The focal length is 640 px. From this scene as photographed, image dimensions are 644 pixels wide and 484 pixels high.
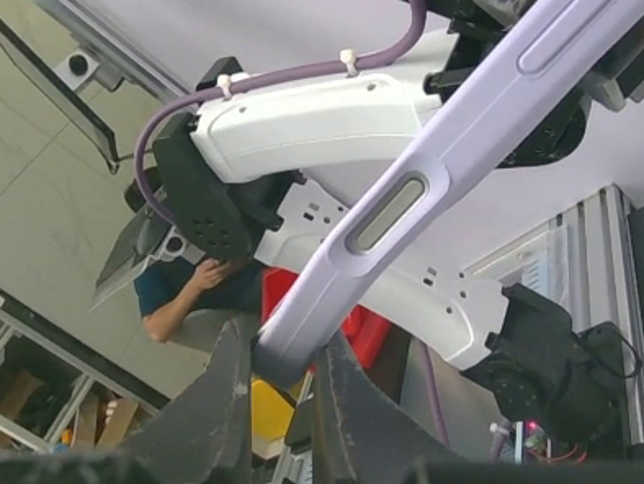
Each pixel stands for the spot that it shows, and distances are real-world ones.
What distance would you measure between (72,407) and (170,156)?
2.493 m

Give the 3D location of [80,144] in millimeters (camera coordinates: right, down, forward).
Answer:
(-1149, -462, 2995)

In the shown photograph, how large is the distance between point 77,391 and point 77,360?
14.4 centimetres

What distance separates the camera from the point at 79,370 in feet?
8.759

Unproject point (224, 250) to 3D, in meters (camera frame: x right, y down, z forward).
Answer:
(-0.074, 0.007, 0.482)

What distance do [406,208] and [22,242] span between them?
9.344 feet

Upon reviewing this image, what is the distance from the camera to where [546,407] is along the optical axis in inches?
20.48

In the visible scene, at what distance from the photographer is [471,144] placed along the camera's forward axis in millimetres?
103

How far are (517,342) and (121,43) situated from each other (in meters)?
0.599

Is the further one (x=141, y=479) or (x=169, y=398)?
(x=169, y=398)

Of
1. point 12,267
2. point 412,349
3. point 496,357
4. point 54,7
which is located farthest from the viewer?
point 12,267

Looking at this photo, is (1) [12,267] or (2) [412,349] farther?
(1) [12,267]

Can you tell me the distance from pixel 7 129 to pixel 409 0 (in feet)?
9.708

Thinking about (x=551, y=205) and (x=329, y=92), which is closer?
(x=329, y=92)

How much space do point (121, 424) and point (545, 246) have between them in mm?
2329

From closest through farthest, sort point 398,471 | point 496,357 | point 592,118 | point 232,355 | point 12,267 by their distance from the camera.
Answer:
point 398,471 < point 232,355 < point 496,357 < point 592,118 < point 12,267

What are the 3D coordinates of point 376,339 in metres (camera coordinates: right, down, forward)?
(0.076, 0.137, 0.894)

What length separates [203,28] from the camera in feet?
2.512

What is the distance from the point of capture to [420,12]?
303 mm

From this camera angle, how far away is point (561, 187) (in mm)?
790

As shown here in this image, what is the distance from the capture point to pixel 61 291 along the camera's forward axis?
265.5 centimetres

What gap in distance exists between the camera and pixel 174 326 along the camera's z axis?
218.3 cm

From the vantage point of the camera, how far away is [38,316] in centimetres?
259.4
